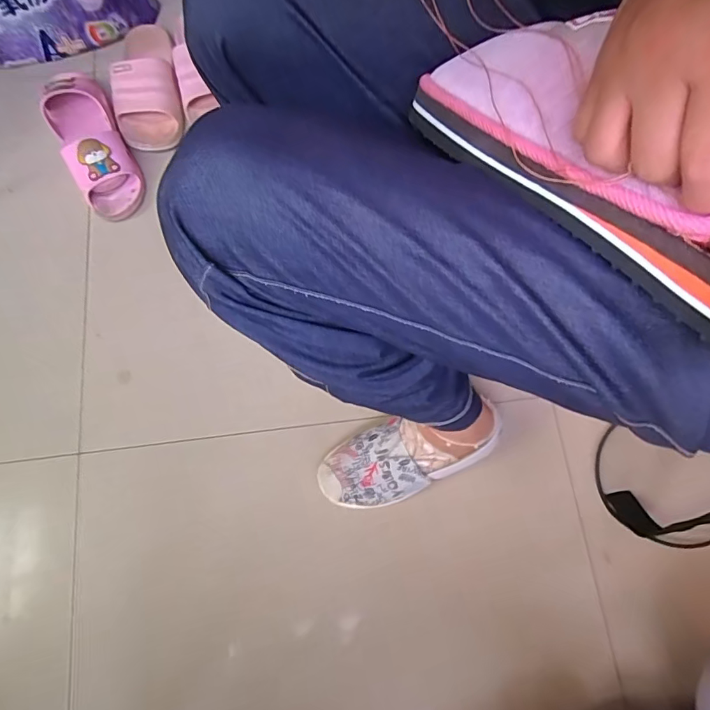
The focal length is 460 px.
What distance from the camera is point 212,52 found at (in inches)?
11.22

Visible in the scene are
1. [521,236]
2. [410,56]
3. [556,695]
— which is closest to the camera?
[521,236]

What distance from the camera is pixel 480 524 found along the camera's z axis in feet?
1.97

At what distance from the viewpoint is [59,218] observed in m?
0.69

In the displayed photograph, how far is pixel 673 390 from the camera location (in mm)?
249

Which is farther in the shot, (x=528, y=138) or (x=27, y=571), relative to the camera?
(x=27, y=571)

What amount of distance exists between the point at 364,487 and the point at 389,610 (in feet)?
0.57

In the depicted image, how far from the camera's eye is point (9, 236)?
26.19 inches

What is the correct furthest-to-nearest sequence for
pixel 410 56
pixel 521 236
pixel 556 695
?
1. pixel 556 695
2. pixel 410 56
3. pixel 521 236

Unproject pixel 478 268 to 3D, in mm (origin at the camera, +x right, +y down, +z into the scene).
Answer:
(60, -42, 223)

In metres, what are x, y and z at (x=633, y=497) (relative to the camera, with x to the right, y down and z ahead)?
(0.346, 0.177, 0.567)

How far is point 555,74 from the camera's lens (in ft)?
0.77

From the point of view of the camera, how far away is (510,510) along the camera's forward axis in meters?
0.60

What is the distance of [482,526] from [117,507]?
0.46 meters

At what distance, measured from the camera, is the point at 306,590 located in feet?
1.85

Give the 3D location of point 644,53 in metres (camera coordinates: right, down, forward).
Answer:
(0.111, -0.116, 0.175)

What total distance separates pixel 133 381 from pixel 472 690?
560 millimetres

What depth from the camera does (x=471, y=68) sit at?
0.846ft

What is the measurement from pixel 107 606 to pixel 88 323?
35.8 centimetres

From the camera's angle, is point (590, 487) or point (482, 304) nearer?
point (482, 304)

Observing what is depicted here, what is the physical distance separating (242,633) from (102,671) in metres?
0.16

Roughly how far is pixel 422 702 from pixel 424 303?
0.52 metres

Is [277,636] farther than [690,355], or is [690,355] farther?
[277,636]
